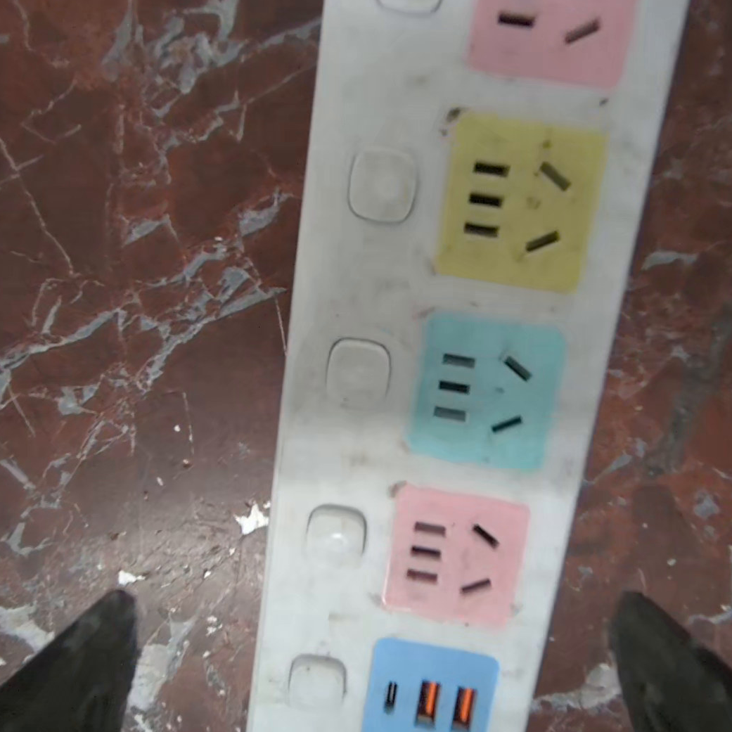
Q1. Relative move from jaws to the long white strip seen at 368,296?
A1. Right: 0.2 cm; up: 4.5 cm; forward: 4.5 cm.

